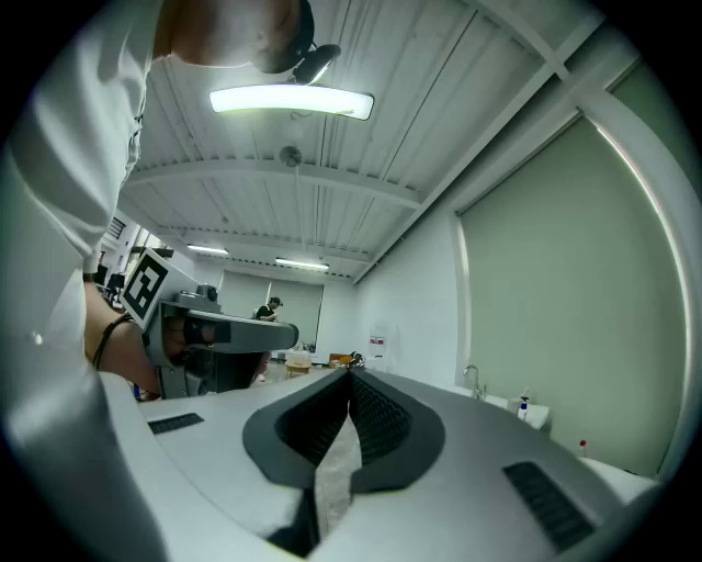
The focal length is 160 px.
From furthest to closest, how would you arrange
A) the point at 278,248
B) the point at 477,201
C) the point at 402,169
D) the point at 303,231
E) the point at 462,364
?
the point at 278,248, the point at 303,231, the point at 402,169, the point at 477,201, the point at 462,364

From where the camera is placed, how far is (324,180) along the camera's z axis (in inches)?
65.43

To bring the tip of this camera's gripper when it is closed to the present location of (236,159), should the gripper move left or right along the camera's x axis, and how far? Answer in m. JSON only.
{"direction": "left", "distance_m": 1.415}

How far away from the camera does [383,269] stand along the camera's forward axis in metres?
3.41

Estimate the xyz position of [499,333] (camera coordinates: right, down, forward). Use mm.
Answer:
(1162, 408, 1002)

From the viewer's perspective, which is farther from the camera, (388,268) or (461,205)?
(388,268)

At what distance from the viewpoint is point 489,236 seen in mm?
1243

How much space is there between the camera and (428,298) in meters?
1.79

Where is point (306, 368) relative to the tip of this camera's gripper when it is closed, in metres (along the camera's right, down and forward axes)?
(-0.822, 1.553, 2.666)

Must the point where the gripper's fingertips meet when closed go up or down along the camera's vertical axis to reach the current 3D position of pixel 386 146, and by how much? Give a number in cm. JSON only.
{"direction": "up", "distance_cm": 145.2}

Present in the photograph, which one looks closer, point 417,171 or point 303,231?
point 417,171

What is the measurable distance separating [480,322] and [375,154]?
6.448 feet

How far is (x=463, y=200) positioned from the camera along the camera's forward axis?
149.4 centimetres

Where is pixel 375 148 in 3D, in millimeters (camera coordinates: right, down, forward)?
(254, -1397, 1454)

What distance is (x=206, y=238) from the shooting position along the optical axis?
3176 millimetres

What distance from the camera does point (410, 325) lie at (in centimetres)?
203.1

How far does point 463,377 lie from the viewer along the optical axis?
1.15 meters

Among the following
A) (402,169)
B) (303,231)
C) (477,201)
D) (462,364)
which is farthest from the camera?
(303,231)

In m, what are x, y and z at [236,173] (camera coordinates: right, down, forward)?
(-1.386, -1.291, 1.534)

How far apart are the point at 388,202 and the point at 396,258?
101.5 centimetres

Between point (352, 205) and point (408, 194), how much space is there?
2.862 feet

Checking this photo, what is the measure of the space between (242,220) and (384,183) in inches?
109.40

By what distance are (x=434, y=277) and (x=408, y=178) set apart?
121.4cm

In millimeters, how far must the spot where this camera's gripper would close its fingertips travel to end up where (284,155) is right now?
1685

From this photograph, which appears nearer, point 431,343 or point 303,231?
point 431,343

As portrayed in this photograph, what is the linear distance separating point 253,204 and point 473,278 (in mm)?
3300

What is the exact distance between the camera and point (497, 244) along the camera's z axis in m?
1.16
